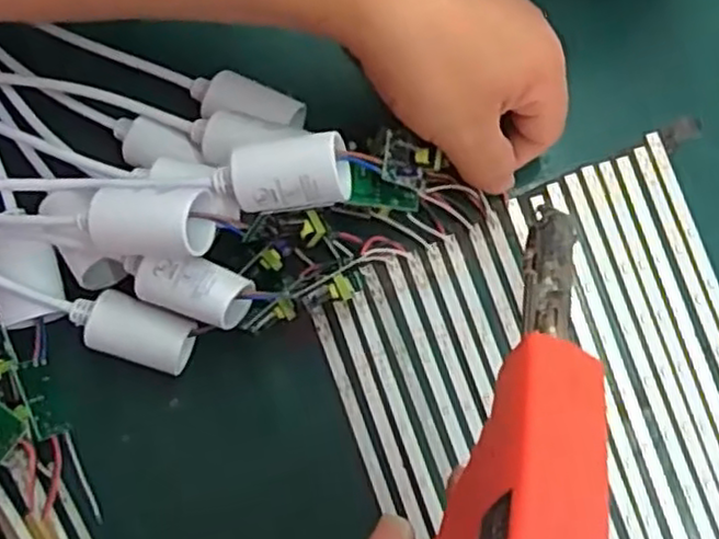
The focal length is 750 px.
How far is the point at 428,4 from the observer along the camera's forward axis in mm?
269

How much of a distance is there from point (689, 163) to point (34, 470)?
13.13 inches

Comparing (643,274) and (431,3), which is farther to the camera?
(643,274)

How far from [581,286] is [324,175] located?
0.448 feet

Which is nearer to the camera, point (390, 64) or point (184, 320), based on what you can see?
point (390, 64)

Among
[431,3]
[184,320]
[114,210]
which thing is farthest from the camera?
[184,320]

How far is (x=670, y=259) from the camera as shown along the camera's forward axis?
1.145ft

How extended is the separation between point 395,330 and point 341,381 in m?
0.03

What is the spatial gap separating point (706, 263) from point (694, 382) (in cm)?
5.6

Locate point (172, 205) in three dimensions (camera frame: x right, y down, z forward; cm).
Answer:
(-7.3, -2.5, 29.3)

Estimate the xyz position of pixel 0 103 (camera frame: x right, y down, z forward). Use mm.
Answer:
(-175, -81, 367)

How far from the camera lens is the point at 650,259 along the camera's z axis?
0.35 meters

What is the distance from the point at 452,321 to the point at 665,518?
5.04 inches

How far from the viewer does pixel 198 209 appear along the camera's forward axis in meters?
0.31

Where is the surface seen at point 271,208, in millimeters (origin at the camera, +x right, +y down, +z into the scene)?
(-35, -24, 298)

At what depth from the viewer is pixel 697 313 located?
0.34 meters

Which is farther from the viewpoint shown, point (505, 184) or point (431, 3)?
point (505, 184)

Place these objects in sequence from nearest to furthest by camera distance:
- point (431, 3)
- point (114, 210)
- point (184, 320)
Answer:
1. point (431, 3)
2. point (114, 210)
3. point (184, 320)

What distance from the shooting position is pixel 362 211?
1.122 ft

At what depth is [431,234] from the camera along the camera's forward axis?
0.35 meters

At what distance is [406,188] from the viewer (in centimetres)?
33.3

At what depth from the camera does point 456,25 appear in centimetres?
27.4

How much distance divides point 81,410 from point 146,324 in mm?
58
